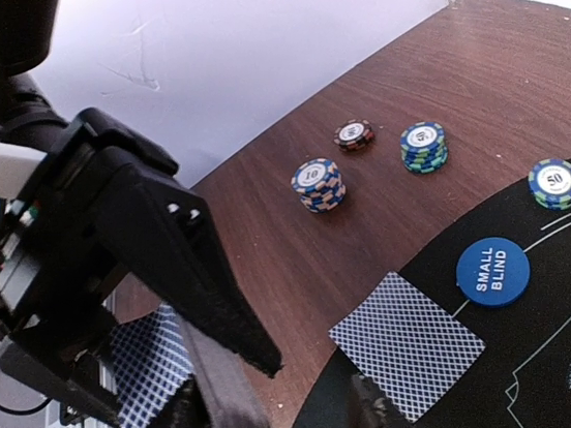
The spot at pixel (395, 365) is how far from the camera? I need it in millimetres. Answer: 191 millimetres
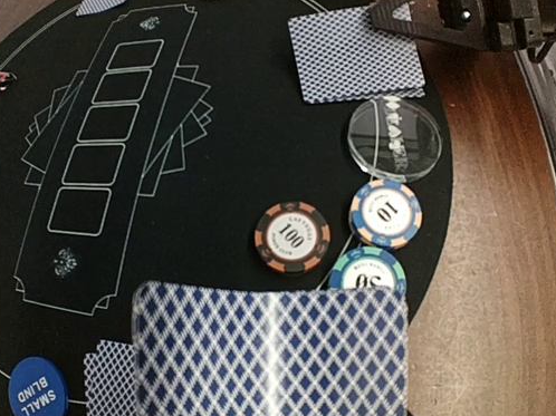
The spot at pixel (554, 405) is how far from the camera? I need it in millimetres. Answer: 156 millimetres
